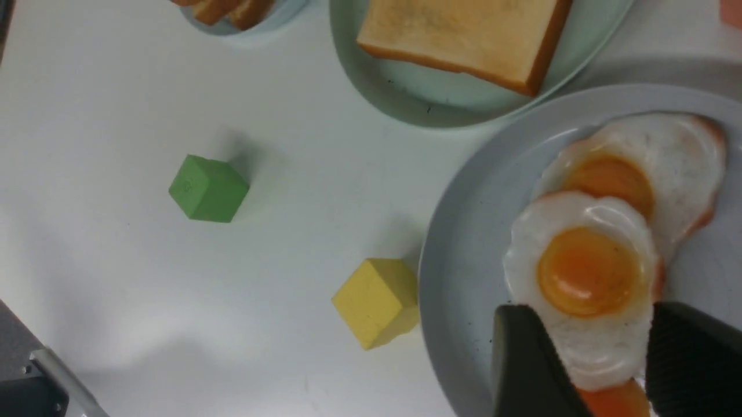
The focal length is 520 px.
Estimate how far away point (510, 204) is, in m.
0.272
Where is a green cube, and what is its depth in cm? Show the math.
Position in the image: (208, 188)
Endpoints: (177, 173), (239, 206)
Apparent size = sqrt((239 - 177)^2 + (206 - 173)^2) = 70 px
Real size: about 4.9 cm
Depth = focal length * real size / apparent size = 520 * 4.9 / 70 = 36.4 cm
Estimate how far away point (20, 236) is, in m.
0.595
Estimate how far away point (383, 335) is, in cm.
28.1
